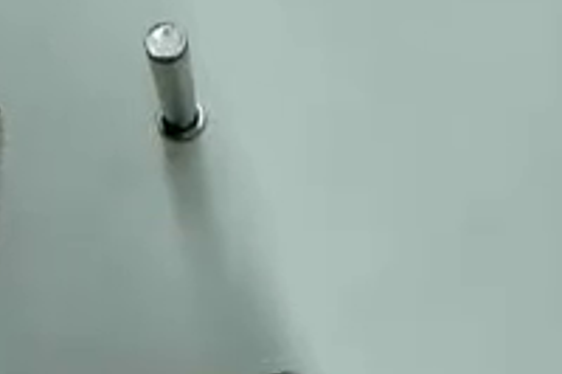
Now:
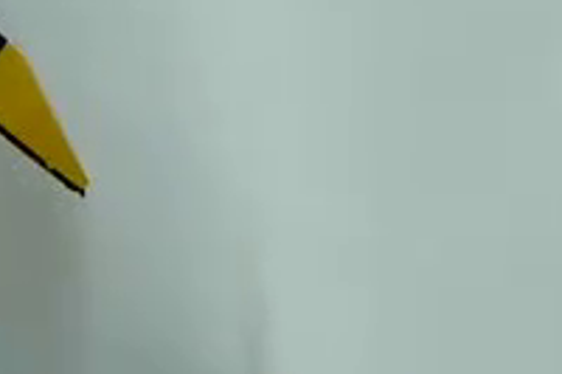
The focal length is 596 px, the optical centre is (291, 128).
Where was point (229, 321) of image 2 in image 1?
[145, 64]
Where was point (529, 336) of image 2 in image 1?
[487, 42]
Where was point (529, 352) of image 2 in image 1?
[492, 59]
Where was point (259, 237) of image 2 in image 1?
out of view
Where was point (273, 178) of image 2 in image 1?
out of view
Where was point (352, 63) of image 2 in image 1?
out of view
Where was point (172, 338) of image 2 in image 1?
[87, 92]
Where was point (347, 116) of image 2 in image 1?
out of view
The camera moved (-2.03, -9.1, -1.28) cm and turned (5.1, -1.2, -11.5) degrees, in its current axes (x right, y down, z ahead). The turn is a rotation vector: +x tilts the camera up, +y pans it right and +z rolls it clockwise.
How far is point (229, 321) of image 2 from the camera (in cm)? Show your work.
Match in image 1: (145, 64)
Lens distortion: too large to triangulate
Estimated depth ≈ 22.6 cm
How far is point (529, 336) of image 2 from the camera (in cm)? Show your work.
Match in image 1: (487, 42)
Lens distortion: too large to triangulate
Estimated depth ≈ 24.2 cm
